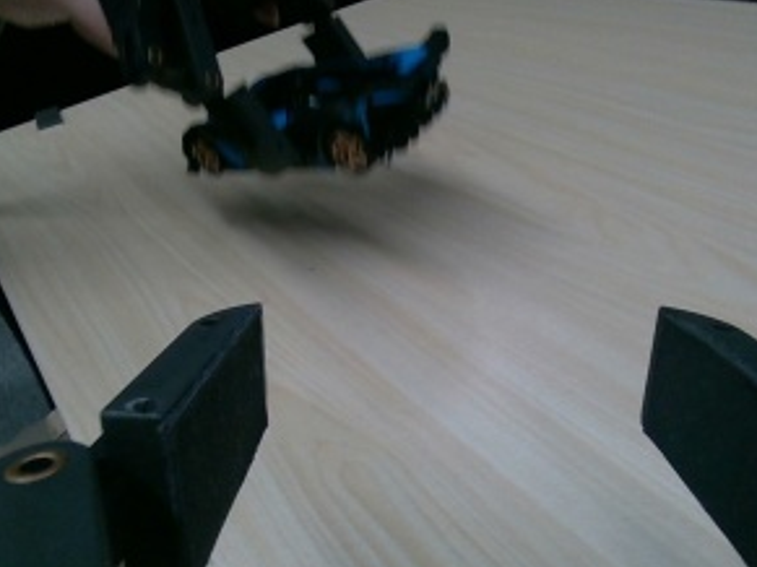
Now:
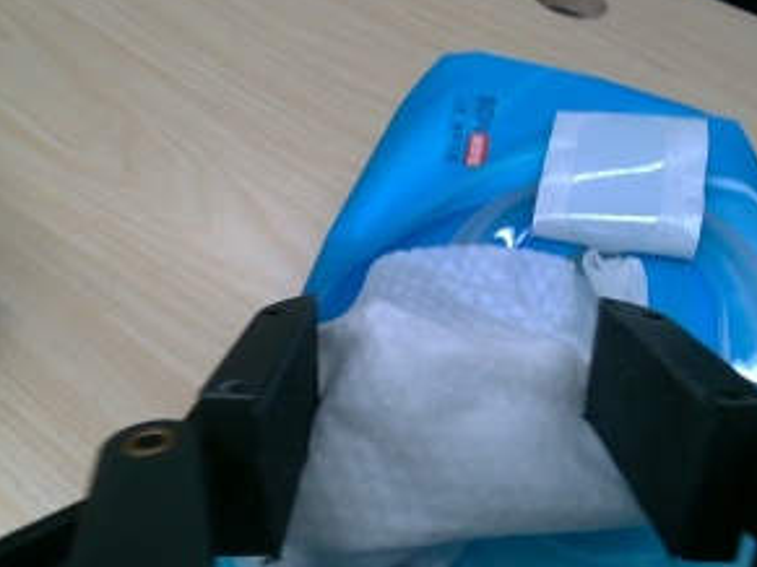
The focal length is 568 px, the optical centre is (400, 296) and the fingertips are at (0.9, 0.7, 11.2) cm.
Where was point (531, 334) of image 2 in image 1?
out of view
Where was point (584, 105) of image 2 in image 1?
out of view
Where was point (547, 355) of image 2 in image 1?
out of view
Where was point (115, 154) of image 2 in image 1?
[591, 227]
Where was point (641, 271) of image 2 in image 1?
out of view
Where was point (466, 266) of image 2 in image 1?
out of view
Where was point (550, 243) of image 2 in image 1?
out of view
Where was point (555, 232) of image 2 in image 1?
out of view
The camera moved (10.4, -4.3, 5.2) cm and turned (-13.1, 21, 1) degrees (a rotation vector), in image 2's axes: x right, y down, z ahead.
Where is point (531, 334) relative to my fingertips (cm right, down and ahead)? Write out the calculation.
In image 1: out of view, so can't triangulate
Depth ~ 10.7 cm
Right of the camera = (x - centre x) * depth / focal length = (531 - 400) * 10.7 / 568 = 2.5 cm
Down from the camera = (y - centre y) * depth / focal length = (334 - 296) * 10.7 / 568 = 0.7 cm
From the fingertips = (right, down, depth) - fingertips = (2.5, 0.7, 10.7) - (0.9, 0.7, 11.2) = (1.6, 0.0, -0.5) cm
If I closed now, would that point be between the fingertips? yes
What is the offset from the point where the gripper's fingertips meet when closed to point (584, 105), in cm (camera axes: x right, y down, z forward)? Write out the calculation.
In image 1: out of view, so can't triangulate
Depth ~ 15.9 cm
Right of the camera = (x - centre x) * depth / focal length = (584 - 400) * 15.9 / 568 = 5.2 cm
Down from the camera = (y - centre y) * depth / focal length = (105 - 296) * 15.9 / 568 = -5.3 cm
From the fingertips = (right, down, depth) - fingertips = (5.2, -5.3, 15.9) - (0.9, 0.7, 11.2) = (4.3, -6.0, 4.7) cm
If I closed now, would that point be between the fingertips? no
